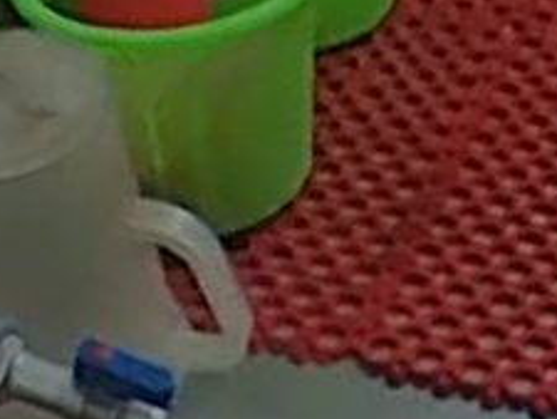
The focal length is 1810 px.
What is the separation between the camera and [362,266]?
0.894 metres

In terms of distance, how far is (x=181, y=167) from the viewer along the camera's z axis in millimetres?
880

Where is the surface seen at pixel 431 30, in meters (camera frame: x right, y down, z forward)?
(0.088, -0.102, 1.032)

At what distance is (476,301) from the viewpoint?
876 millimetres

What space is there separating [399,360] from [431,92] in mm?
199

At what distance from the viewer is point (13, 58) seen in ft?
2.515

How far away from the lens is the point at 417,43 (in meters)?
1.022

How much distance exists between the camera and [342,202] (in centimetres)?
93.0

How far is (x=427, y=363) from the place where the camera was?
33.34 inches

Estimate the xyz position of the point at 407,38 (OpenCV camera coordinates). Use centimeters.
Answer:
(7.3, -9.7, 102.5)

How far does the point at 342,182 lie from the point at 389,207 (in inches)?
1.20

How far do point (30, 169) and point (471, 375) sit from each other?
24.3 centimetres

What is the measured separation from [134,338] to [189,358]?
0.034 metres

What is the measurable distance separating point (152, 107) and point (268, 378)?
0.448 ft

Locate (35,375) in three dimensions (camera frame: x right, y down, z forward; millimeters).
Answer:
(-81, 55, 603)

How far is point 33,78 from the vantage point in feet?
2.501

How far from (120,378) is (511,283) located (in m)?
0.349

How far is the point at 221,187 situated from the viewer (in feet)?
2.956
